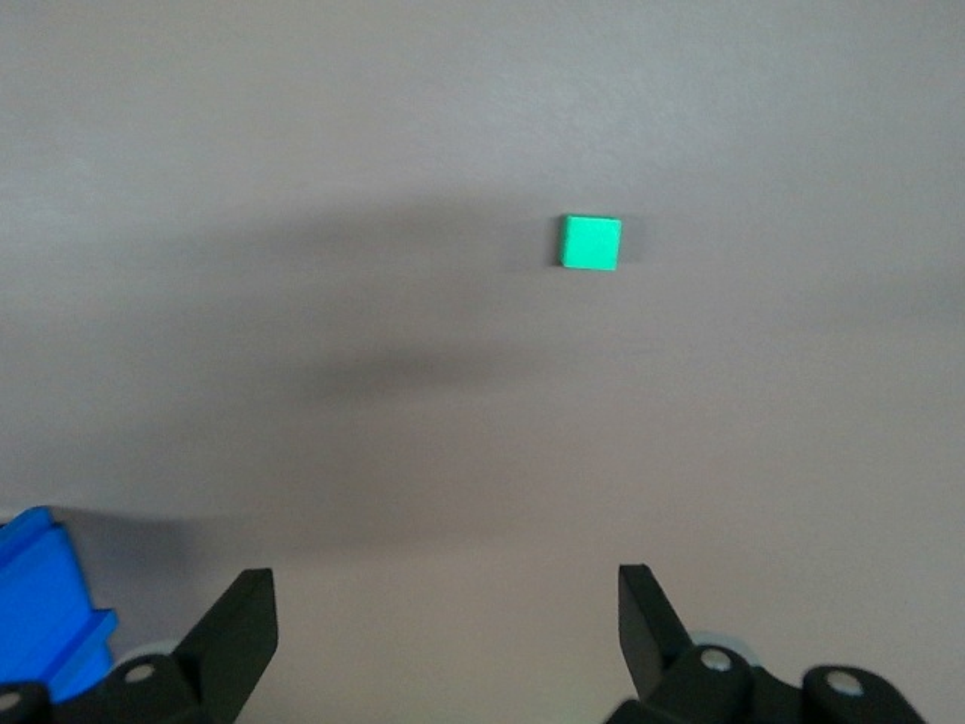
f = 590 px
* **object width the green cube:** 4.0 cm
